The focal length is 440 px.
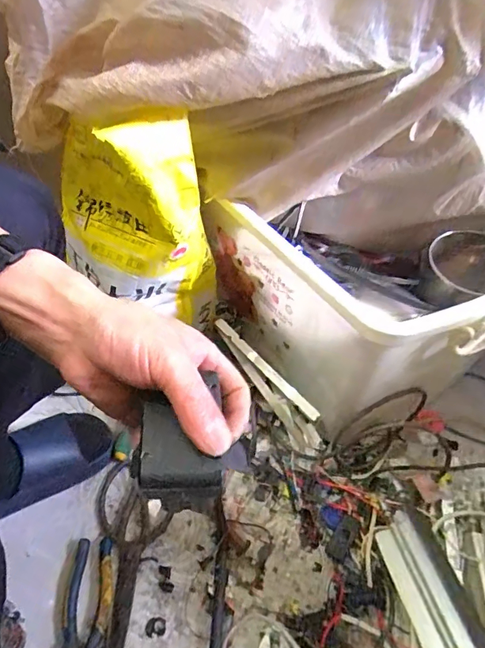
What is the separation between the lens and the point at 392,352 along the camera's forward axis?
21.81 inches

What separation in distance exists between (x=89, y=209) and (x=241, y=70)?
0.262m

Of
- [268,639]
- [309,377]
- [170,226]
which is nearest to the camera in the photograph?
[170,226]

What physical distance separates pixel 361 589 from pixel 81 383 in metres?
0.505

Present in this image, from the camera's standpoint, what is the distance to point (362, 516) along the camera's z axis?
25.54 inches

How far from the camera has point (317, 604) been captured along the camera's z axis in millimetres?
586

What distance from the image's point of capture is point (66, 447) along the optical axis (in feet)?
2.075

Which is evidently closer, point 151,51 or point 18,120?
point 151,51

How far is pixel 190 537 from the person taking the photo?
621mm

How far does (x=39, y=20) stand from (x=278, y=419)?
61.2cm

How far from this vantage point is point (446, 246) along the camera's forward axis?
0.702 meters

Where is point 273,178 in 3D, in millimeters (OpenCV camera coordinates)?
(36, -187, 565)

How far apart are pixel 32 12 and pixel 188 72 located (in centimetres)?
16.6

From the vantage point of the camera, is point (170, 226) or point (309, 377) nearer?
point (170, 226)

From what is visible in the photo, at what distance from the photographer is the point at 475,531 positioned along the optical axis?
62.6cm

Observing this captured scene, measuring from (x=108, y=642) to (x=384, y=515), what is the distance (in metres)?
0.389

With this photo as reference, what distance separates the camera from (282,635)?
55.3 cm

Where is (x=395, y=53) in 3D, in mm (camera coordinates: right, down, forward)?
(144, -260, 432)

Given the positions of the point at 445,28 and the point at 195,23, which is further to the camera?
the point at 445,28

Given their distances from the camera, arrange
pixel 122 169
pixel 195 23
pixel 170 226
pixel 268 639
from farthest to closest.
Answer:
pixel 268 639 → pixel 170 226 → pixel 122 169 → pixel 195 23

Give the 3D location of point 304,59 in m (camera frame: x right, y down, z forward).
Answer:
(0.054, -0.242, 0.403)

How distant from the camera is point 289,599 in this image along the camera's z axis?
58.9 centimetres

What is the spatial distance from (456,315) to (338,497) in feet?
1.046
